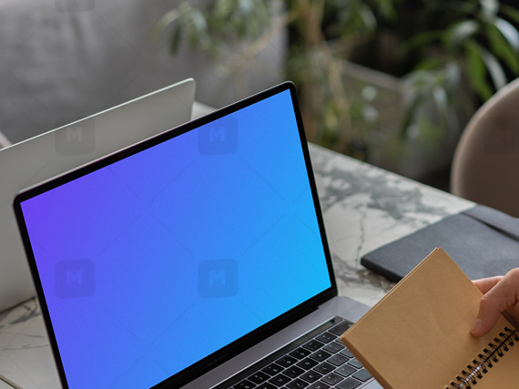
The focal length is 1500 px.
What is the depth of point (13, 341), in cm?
157.4
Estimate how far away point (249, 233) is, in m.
1.49
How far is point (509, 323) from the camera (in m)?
1.46
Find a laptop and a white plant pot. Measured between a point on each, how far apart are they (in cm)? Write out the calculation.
Laptop: pixel (204, 298), depth ≈ 145.9 cm
White plant pot: pixel (391, 124), depth ≈ 338.1 cm
Difference across the image ≈ 46.8 cm
Depth difference = 338.1 - 145.9 = 192.2 cm
Straight-line distance = √(difference across the image² + depth difference²) = √(46.8² + 192.2²) = 197.8 cm
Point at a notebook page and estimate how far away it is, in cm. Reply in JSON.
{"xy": [422, 332], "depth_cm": 139.1}
